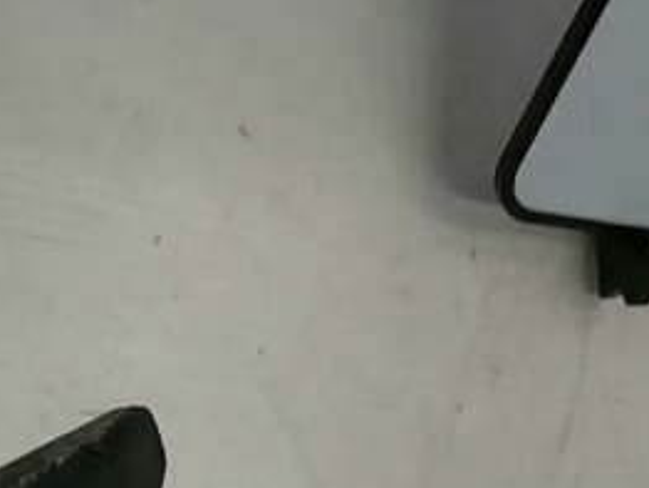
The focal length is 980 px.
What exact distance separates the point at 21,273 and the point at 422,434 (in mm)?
142

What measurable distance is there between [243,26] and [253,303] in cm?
8.5

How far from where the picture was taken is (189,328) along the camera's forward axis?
297 millimetres

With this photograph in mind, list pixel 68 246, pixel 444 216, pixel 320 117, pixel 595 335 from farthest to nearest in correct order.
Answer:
pixel 595 335
pixel 444 216
pixel 320 117
pixel 68 246

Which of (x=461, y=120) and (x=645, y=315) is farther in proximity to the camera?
(x=645, y=315)

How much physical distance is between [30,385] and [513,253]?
17.4cm

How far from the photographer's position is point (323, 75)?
32.0 centimetres

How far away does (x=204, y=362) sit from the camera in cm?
29.9

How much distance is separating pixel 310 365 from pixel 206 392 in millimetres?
36

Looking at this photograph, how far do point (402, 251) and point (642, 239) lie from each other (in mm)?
93

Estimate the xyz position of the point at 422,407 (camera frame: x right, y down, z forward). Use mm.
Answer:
(34, 57, 335)

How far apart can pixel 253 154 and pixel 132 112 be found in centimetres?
3.8

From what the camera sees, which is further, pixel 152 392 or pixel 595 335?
pixel 595 335

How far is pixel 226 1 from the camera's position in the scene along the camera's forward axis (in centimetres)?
30.5

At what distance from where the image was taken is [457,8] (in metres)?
0.345

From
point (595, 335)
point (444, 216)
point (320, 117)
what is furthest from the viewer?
point (595, 335)

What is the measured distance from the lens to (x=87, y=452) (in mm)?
128

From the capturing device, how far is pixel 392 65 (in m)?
0.332

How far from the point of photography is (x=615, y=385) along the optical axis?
1.245ft

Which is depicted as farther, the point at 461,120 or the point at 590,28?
the point at 461,120

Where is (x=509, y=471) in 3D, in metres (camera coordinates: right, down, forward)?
(0.069, 0.085, 0.353)

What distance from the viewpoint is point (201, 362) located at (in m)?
0.298

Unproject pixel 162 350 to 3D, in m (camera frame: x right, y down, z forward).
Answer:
(-0.047, 0.032, 0.293)
